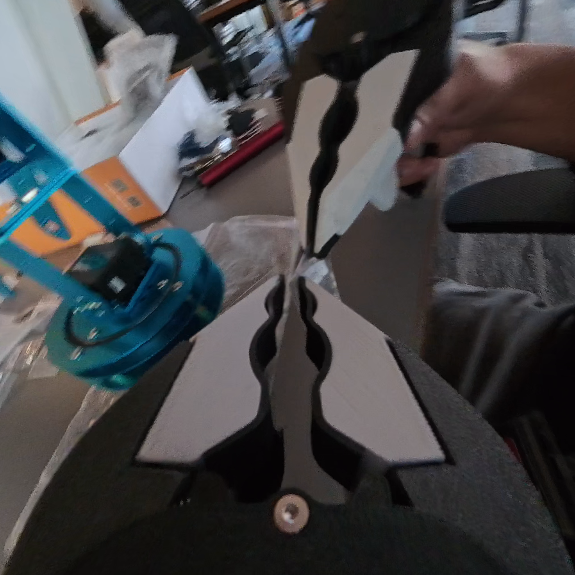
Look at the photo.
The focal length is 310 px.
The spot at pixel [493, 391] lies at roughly 0.28 metres from the camera.
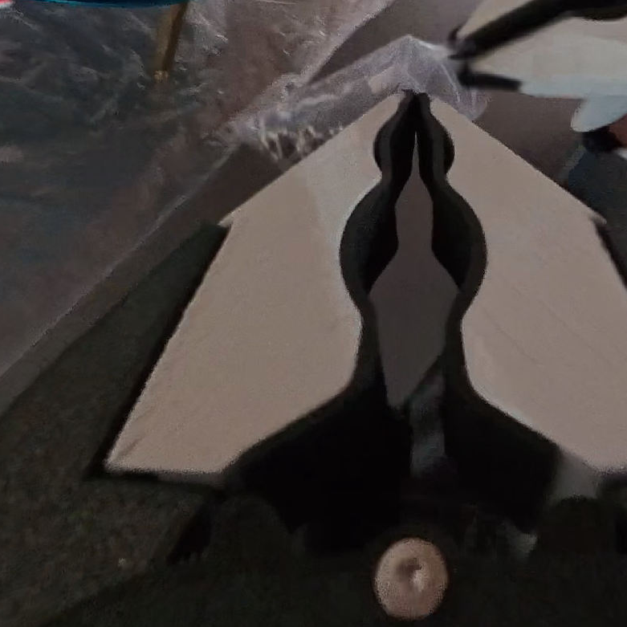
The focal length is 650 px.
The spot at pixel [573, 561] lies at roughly 0.06 metres from the camera.
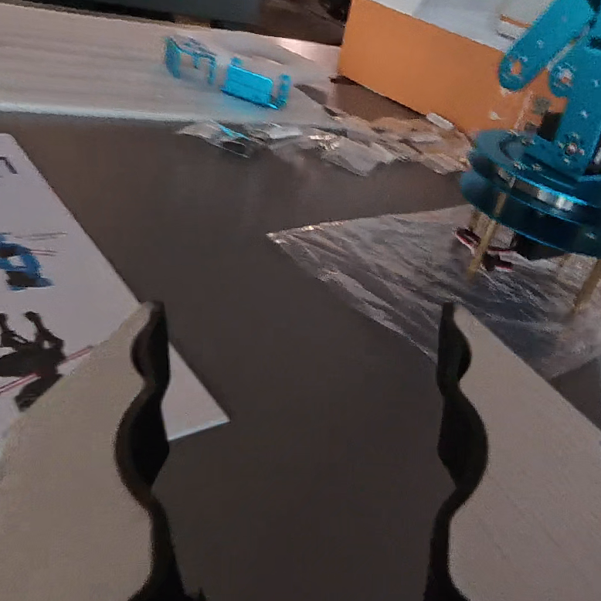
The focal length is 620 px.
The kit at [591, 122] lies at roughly 0.35 metres from the camera.
